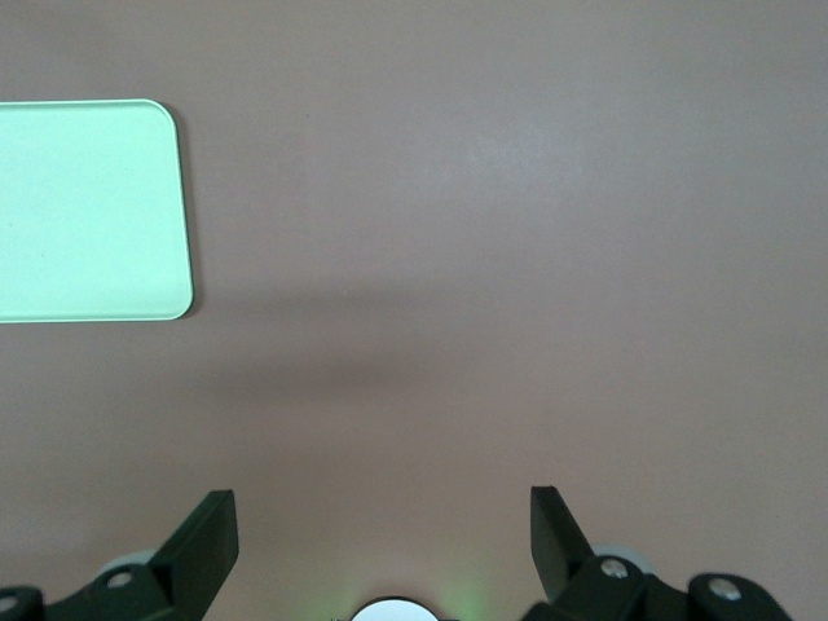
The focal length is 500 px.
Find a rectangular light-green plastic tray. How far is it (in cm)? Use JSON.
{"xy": [93, 227], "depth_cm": 62.2}
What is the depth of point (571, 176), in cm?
59.8
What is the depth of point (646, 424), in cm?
65.8
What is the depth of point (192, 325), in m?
0.649
